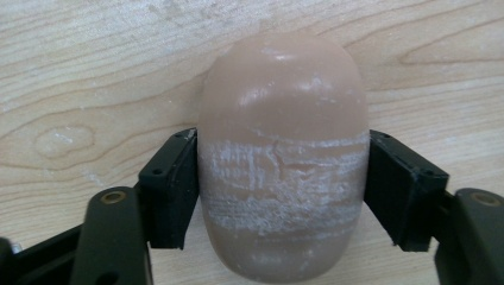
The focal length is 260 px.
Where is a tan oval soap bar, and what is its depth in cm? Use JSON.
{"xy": [284, 131], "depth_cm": 6.6}
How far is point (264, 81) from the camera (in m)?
0.065
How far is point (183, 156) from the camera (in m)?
0.072
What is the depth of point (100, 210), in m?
0.060
